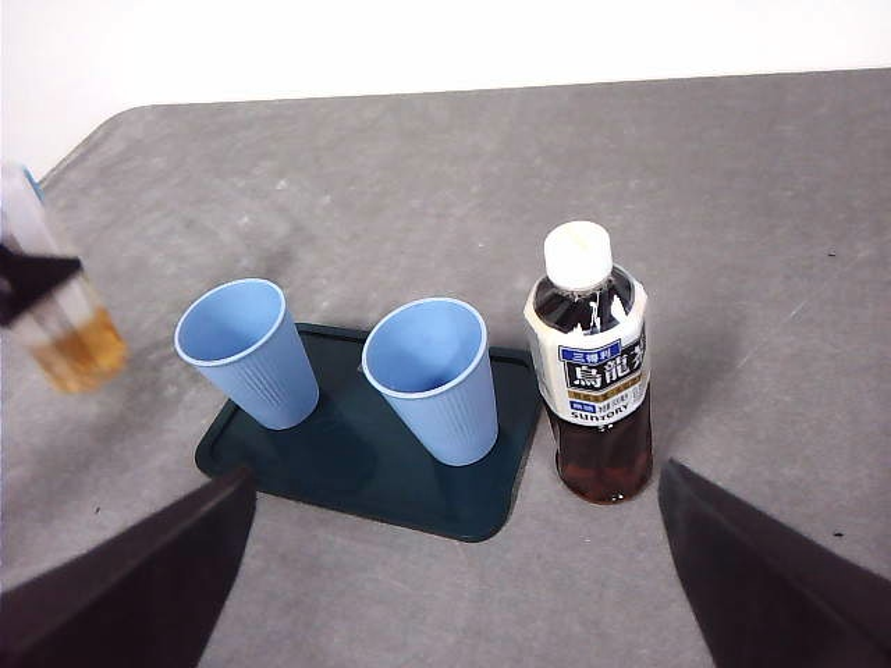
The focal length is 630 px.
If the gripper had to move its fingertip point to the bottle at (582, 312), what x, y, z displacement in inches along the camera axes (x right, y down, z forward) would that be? 2.3, -1.5, 7.0
